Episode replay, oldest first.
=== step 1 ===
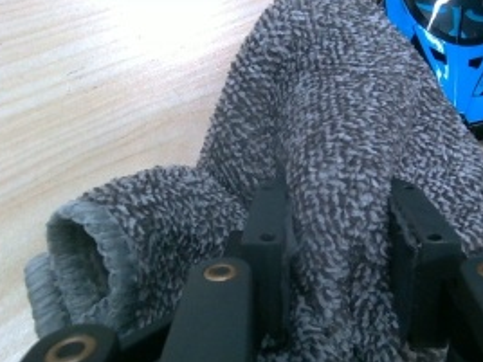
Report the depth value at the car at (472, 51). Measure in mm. The depth of the car at (472, 51) is 132 millimeters.
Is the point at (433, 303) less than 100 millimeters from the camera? Yes
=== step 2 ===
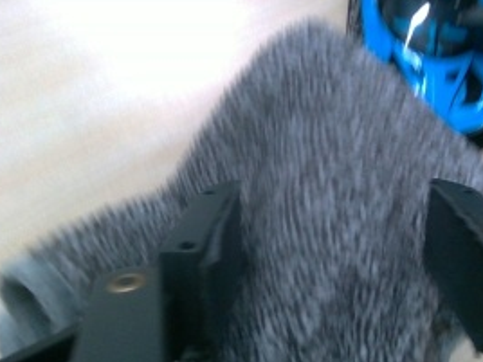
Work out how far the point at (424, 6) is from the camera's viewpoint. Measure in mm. Relative to the camera, the point at (424, 6) sits at a depth of 145 millimeters.
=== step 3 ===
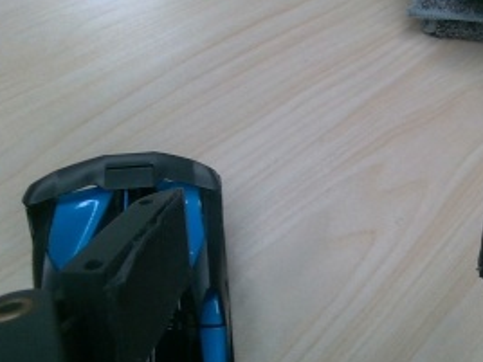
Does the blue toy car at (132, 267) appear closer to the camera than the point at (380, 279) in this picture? Yes
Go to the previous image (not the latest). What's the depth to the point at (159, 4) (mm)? The range from the camera to the point at (159, 4) is 193 millimeters.
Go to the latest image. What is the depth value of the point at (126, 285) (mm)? The camera is separated from the point at (126, 285) by 70 millimeters.
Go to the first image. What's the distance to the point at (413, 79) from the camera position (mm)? The camera is separated from the point at (413, 79) by 95 millimeters.
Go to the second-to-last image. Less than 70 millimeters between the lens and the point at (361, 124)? No
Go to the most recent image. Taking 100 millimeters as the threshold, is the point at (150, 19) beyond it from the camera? Yes
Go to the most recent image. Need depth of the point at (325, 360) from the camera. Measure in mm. The point at (325, 360) sits 154 millimeters from the camera.
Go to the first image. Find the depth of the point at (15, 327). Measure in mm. The point at (15, 327) is at a depth of 113 millimeters.
